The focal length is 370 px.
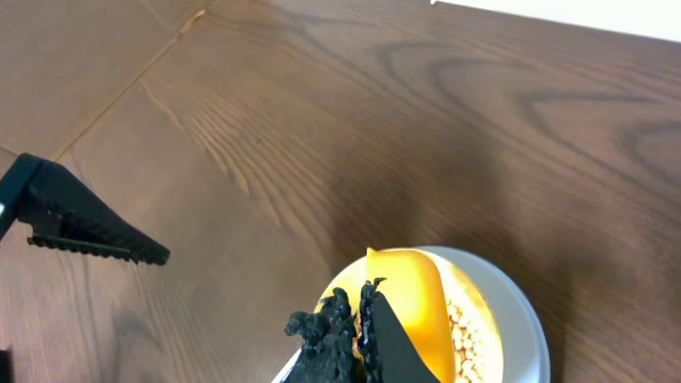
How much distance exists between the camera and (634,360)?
0.752 ft

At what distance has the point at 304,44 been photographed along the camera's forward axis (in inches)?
22.50

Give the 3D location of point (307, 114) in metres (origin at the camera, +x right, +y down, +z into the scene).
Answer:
(-0.042, -0.100, 0.486)

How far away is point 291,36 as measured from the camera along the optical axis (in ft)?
1.968

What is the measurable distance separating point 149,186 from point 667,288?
608mm

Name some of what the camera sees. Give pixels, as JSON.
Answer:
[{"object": "bright yellow scoop", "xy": [411, 297]}]

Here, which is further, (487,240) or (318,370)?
(487,240)

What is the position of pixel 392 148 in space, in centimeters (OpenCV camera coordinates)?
(5.6, -4.7, 39.8)

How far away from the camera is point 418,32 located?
18.49 inches

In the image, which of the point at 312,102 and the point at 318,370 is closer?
the point at 318,370

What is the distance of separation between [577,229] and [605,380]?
4.11 inches

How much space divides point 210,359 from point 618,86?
45.8 cm

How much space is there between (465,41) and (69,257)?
0.640 meters

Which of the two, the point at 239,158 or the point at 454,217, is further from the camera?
the point at 239,158

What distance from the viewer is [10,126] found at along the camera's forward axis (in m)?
0.693

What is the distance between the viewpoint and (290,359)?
33.1cm

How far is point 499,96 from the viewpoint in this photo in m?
0.370

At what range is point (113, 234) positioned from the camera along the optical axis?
0.683 feet
